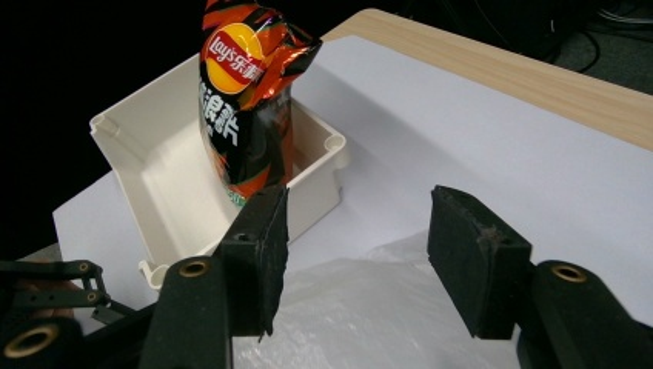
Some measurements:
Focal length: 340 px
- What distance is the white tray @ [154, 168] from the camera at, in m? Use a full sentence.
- The camera sees the white tray @ [154, 168] at a depth of 0.461 m.
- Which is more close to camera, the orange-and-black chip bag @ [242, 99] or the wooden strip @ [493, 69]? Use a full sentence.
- Measured from the camera, the closer of the orange-and-black chip bag @ [242, 99] and the wooden strip @ [493, 69] is the orange-and-black chip bag.
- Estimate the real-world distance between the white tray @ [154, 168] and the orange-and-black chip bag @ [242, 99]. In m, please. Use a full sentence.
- Between the white tray @ [154, 168] and the orange-and-black chip bag @ [242, 99], the distance is 0.261 m.
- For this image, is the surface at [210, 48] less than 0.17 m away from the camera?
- No
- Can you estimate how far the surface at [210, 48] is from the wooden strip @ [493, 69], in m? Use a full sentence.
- From the wooden strip @ [493, 69] to the surface at [210, 48] it is 0.349 m.
